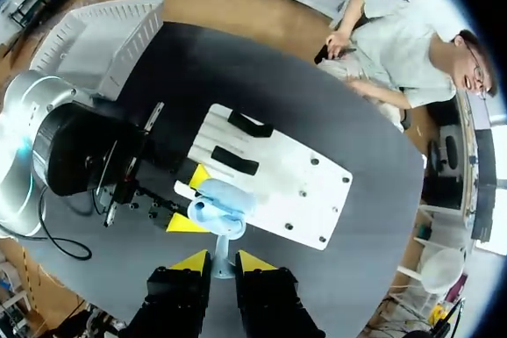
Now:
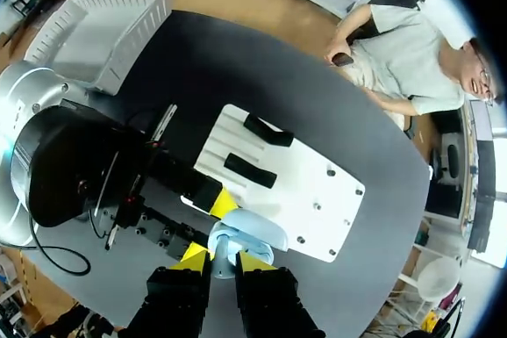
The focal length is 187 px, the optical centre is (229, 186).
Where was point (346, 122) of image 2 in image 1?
[328, 114]
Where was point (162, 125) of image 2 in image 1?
[152, 118]
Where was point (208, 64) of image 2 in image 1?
[196, 69]
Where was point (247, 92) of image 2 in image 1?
[232, 92]
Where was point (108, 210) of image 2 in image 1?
[108, 187]
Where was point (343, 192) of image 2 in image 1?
[329, 180]
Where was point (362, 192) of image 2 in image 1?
[349, 180]
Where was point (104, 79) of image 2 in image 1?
[105, 86]
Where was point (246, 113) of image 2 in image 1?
[230, 110]
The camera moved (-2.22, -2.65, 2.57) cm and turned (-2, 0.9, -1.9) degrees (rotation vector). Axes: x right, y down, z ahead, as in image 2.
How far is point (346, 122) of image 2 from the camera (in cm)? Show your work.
In image 1: (328, 114)
Lens distortion: too large to triangulate
Estimated depth ≈ 28.3 cm
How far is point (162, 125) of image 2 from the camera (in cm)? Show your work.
In image 1: (152, 118)
Lens distortion: too large to triangulate
Estimated depth ≈ 12.4 cm
